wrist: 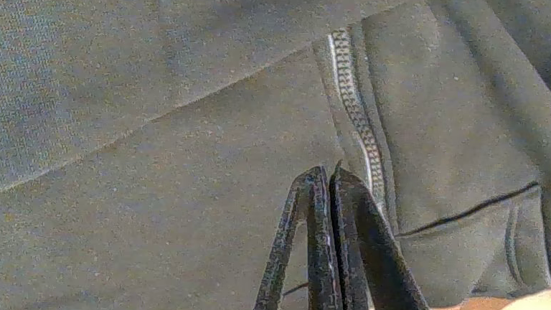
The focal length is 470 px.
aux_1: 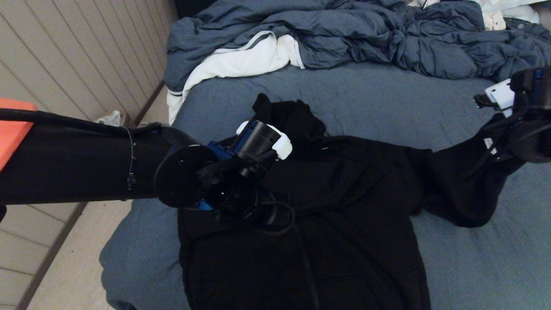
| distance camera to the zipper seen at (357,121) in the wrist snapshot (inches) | 8.0 |
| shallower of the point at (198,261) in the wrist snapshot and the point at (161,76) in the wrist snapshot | point at (161,76) in the wrist snapshot |
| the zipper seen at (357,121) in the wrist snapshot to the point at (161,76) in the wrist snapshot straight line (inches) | 3.4 |
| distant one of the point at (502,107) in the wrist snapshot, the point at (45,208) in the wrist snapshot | point at (502,107) in the wrist snapshot |
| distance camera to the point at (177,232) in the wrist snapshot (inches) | 7.7 |
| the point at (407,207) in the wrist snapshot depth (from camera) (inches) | 9.5 |
